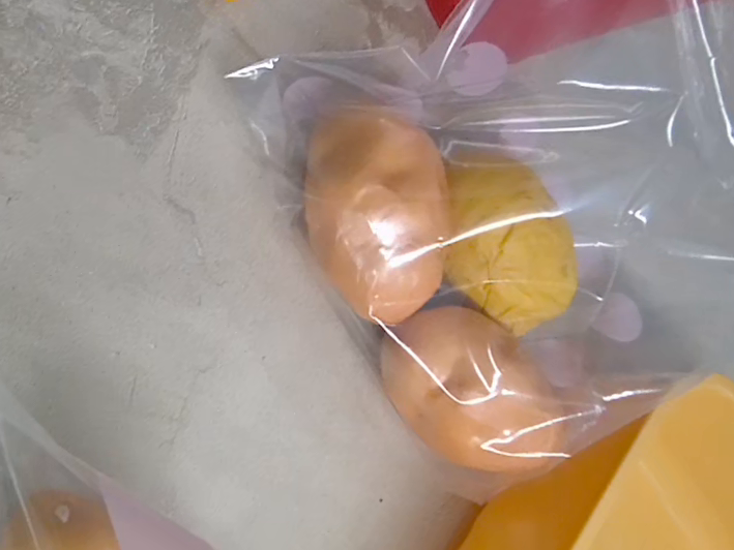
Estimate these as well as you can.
<question>Please report the distance between the lens and the surface at (570, 324). In inches, please.</question>
<answer>15.1</answer>
<question>Say the depth of the surface at (518, 378). In inches, please.</question>
<answer>13.8</answer>
<question>What is the distance between the camera and the surface at (279, 220)? In inches, please.</question>
<answer>13.6</answer>
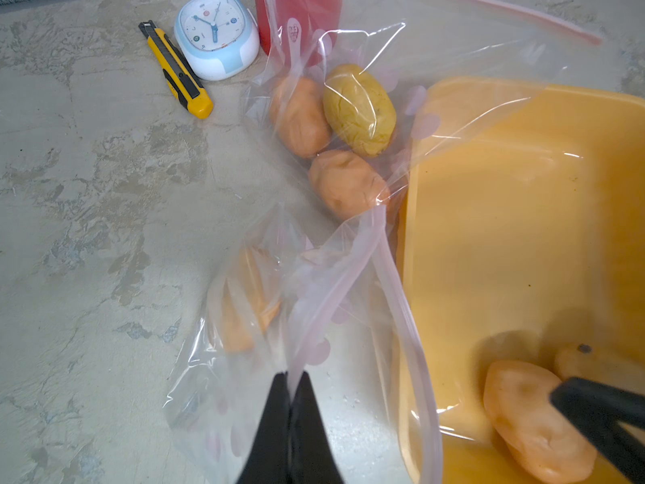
<question>Please report the distance between the lens and the surface at (372, 426). In inches, please.</question>
<answer>11.2</answer>
<question>Say the depth of the surface at (26, 174). In inches, please.</question>
<answer>11.4</answer>
<question>What is the distance between the camera and the yellow plastic tray at (523, 209)? In inches, please.</question>
<answer>13.5</answer>
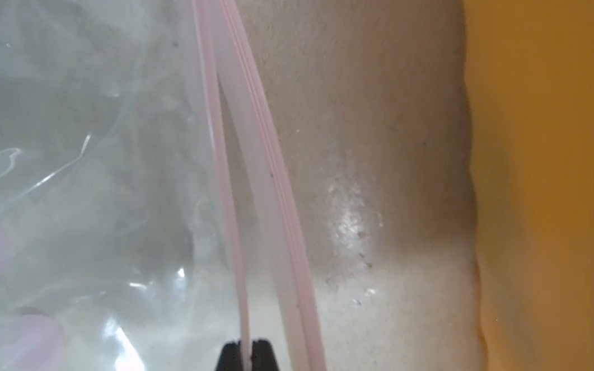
<question>Please report the distance between the lens and the surface at (131, 320). In inches, please.</question>
<answer>4.6</answer>
<question>Say the depth of the surface at (45, 334). In inches, please.</question>
<answer>4.5</answer>
<question>What is the distance between the camera and the surface at (27, 334)? In inches, please.</question>
<answer>4.4</answer>
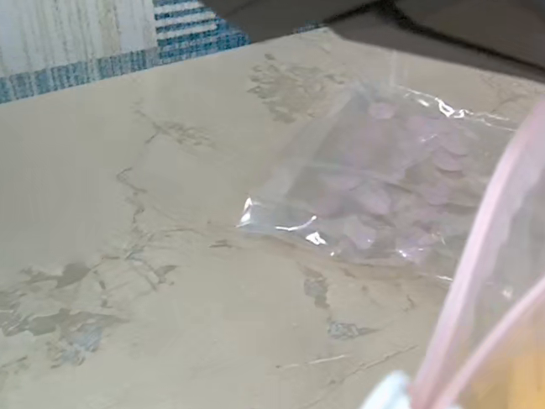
<question>Please report the distance between the lens and the surface at (91, 39). In inches, please.</question>
<answer>25.5</answer>
<question>Say the depth of the surface at (404, 141). In inches, please.</question>
<answer>20.1</answer>
<question>What is the distance between the camera and the surface at (226, 111)? In inches, please.</question>
<answer>21.8</answer>
